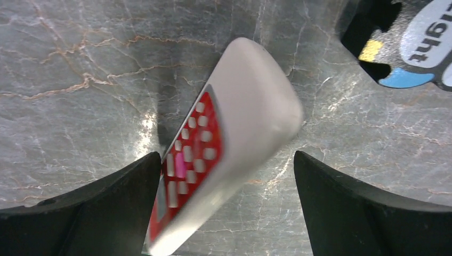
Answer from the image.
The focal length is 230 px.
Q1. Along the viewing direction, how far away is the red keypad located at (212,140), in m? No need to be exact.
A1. 0.11 meters

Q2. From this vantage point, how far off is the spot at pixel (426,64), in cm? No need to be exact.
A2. 10 centimeters

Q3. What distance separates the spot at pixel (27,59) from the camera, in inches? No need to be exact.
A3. 4 inches

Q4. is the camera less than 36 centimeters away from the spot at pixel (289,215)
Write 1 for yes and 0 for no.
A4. 1

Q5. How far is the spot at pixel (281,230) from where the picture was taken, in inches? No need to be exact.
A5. 9 inches

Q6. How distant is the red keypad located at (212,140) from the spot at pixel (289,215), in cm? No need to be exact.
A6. 15 centimeters

